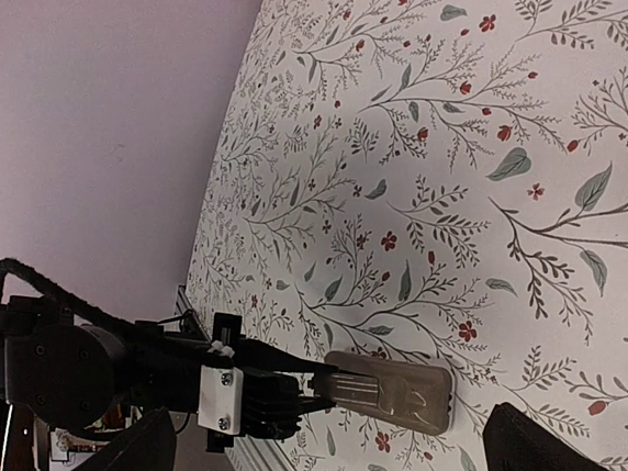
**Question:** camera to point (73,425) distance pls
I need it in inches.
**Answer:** 6.0 inches

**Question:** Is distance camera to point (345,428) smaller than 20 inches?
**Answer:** yes

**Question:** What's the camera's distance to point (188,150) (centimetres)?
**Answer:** 78.5 centimetres

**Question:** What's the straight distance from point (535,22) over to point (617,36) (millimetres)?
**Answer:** 66 millimetres

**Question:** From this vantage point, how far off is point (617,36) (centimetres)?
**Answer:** 15.6 centimetres

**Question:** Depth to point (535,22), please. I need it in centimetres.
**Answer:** 20.7 centimetres

